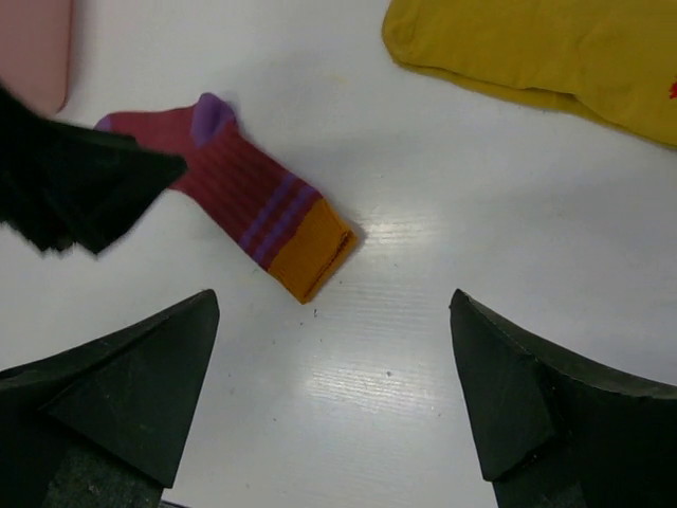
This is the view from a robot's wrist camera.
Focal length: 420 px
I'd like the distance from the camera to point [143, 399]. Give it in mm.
97 mm
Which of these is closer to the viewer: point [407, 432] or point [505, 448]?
point [505, 448]
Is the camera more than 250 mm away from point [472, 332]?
no
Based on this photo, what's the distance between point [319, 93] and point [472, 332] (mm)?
281 mm
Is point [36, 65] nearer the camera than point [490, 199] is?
no
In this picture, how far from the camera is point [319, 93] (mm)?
348 mm
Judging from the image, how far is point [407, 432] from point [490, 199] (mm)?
176 mm
